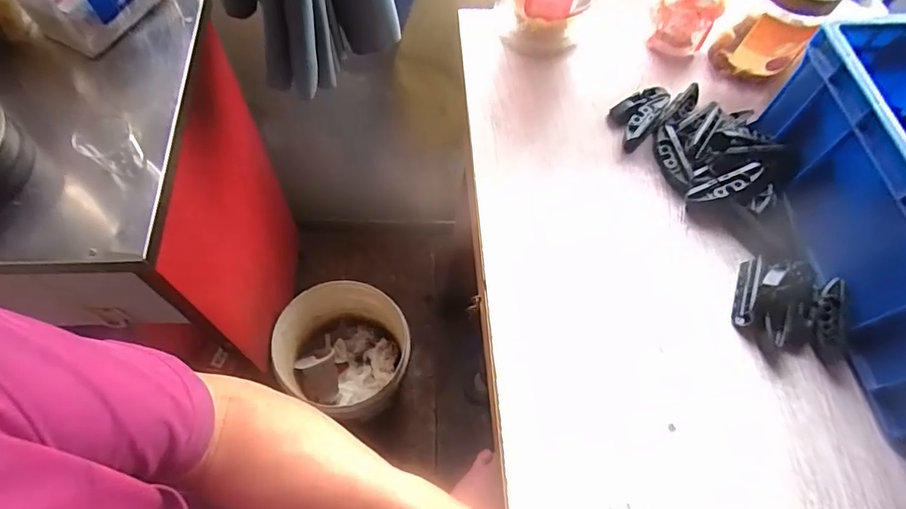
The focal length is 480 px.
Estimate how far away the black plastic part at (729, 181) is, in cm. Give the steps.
Edge pixels: (684, 199), (765, 169)
True size ≈ 8.1 cm
Size in the image = √((765 - 684)² + (199 - 169)²) = 86 px
Depth = focal length × true size / size in the image = 480 × 8.1 / 86 = 45.2 cm
